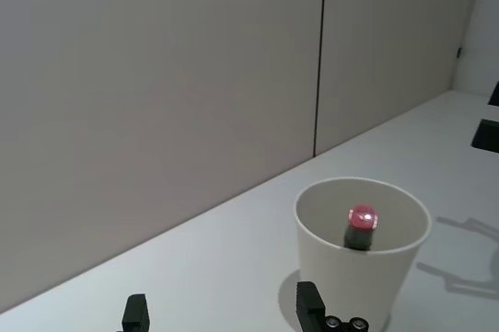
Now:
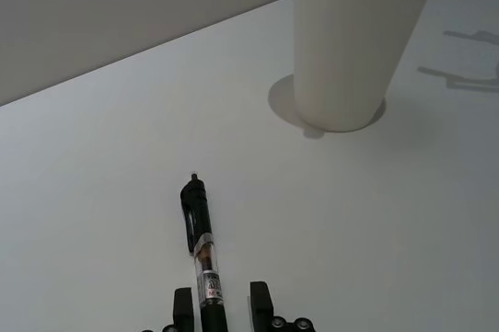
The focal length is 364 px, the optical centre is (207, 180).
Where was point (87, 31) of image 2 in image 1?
[112, 233]
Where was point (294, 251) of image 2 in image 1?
out of view
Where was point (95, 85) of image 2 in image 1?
[116, 280]
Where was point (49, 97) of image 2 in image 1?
[73, 294]
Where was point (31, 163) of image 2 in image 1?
out of view
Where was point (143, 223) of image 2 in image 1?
out of view
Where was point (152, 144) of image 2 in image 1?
out of view
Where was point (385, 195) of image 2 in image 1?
out of view
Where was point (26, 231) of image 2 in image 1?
out of view
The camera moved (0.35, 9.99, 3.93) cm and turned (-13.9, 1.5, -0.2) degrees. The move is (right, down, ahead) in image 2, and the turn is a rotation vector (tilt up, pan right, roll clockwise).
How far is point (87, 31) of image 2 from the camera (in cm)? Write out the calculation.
Match in image 1: (112, 233)
Lens distortion: small
With the camera's turn undone = (112, 233) rotated by (13.9, -1.5, 0.2) degrees = (102, 144)
Disparity in y = 144 − 31 = 113 px
Pixels from centre = 144 − 180 = -36 px
Depth = (focal length × move down − pixels from centre × move ahead) / disparity = (364 × 9.99 − (-36) × 3.93) / 113 = (3636.36 − (-141.48)) / 113 = 3777.84 / 113 = 33.4 cm
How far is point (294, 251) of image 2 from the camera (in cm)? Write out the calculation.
Match in image 1: out of view, so can't triangulate
Depth ≈ 21.5 cm
